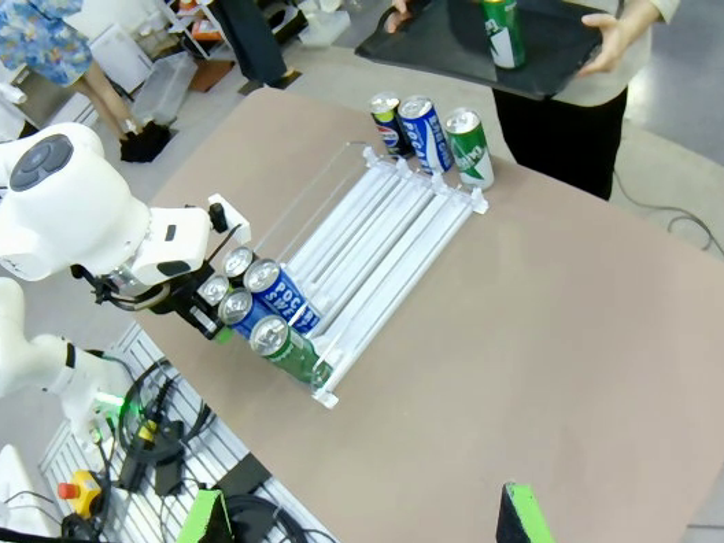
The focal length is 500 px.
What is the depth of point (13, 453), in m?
1.041
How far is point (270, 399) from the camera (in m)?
0.725
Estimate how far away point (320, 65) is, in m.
2.580
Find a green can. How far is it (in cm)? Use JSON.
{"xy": [274, 342], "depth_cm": 58.2}
